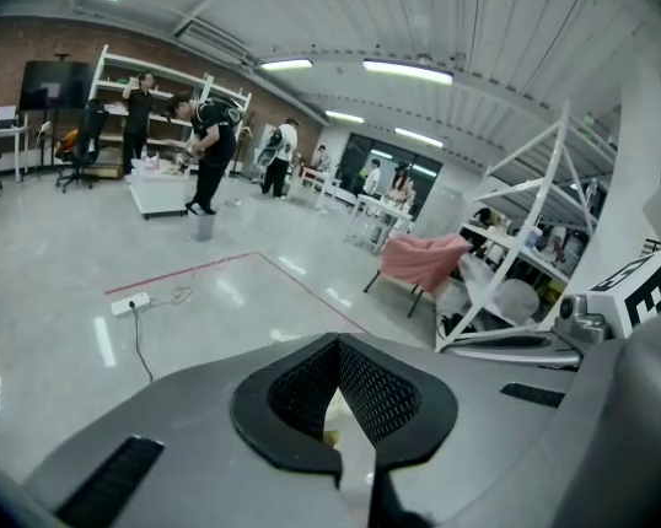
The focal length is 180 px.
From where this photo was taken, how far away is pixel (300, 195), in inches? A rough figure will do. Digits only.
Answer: 174
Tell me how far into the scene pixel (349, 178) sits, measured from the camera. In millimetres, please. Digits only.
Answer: 5417
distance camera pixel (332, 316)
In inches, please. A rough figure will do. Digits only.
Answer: 53
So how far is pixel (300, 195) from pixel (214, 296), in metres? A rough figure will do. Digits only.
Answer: 3.86
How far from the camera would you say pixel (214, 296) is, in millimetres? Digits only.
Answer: 1067
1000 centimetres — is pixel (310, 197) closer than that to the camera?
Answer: Yep
